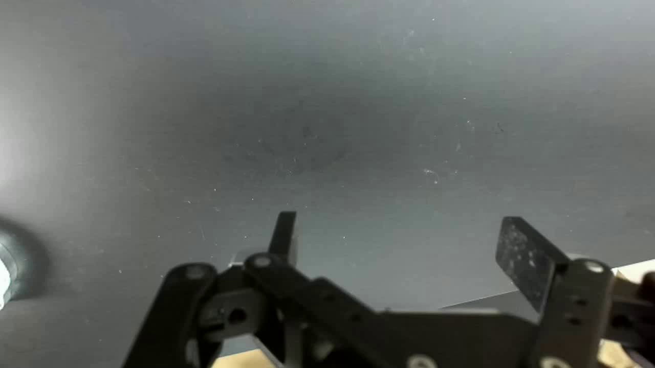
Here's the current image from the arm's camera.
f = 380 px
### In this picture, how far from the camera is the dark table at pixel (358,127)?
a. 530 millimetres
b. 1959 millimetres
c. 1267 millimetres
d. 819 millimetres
a

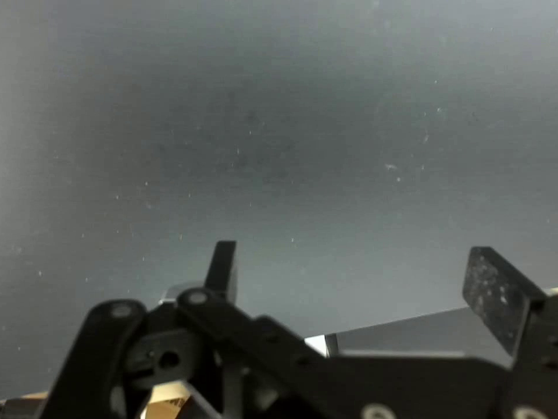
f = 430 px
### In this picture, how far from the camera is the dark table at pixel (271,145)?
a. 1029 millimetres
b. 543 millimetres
b

